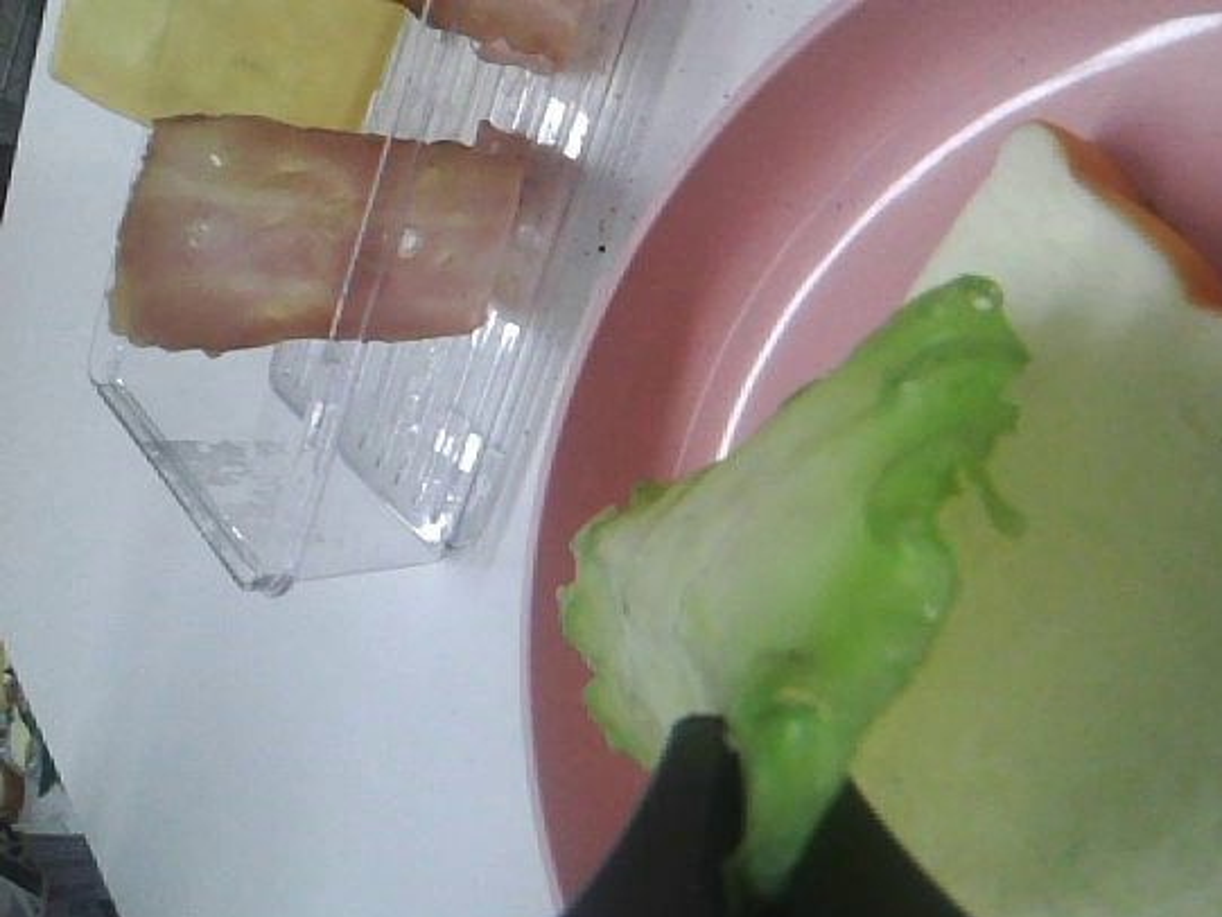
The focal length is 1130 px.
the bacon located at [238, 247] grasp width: 4.1 centimetres
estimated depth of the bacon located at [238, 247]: 21.0 centimetres
